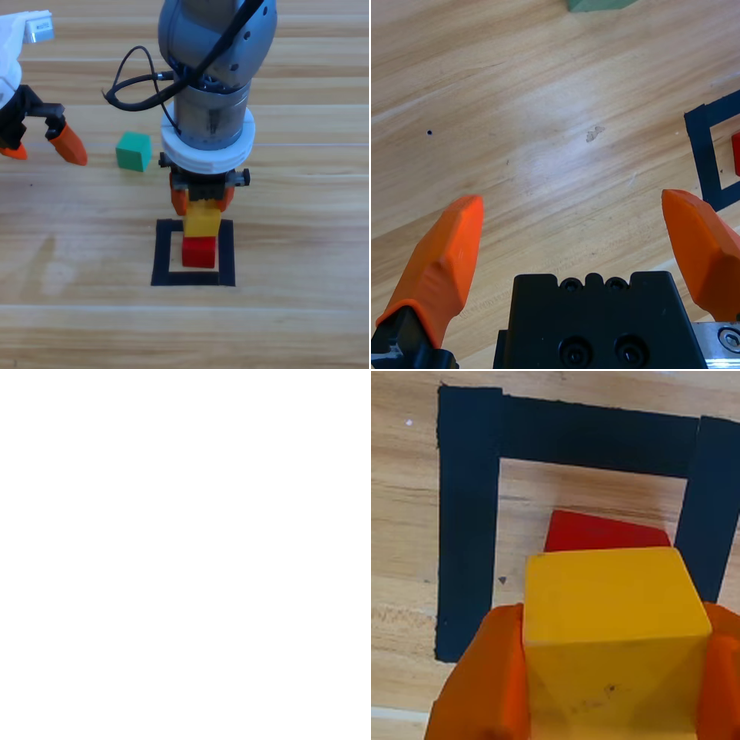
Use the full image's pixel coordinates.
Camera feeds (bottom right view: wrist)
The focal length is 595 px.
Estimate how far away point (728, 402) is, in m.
0.18
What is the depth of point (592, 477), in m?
0.20
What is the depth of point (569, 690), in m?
0.13
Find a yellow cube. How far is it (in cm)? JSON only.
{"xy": [604, 633], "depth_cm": 12.7}
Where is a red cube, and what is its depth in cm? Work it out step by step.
Pixel: (604, 532)
Edge pixels: (548, 531), (665, 531)
Span in pixels = 665 - 548 = 117 px
Real span ≈ 4.0 cm
Depth = focal length × real span / span in pixels = 595 × 4.0 / 117 = 20.3 cm
